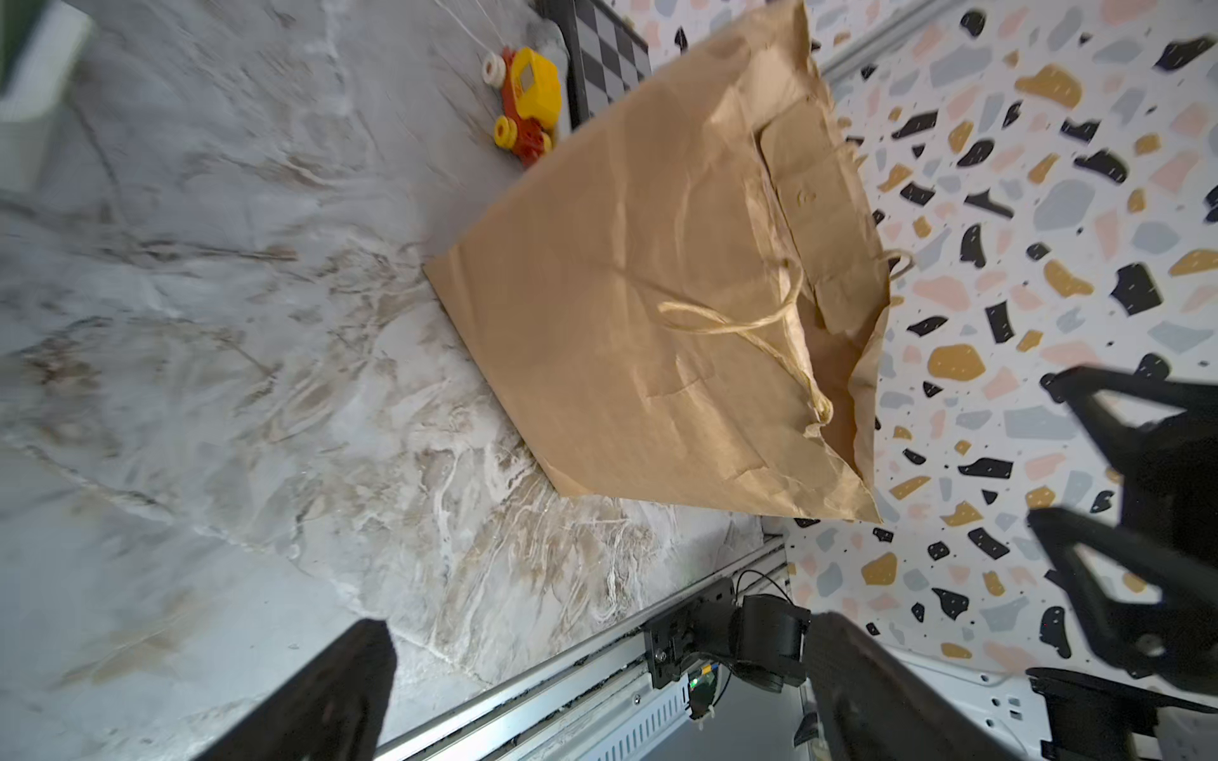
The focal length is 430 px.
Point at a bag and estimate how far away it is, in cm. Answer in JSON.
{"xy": [661, 292], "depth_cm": 23.2}
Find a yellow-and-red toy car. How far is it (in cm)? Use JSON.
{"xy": [522, 72], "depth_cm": 43.2}
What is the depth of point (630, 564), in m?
0.50
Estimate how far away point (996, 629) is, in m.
0.60
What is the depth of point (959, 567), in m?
0.63
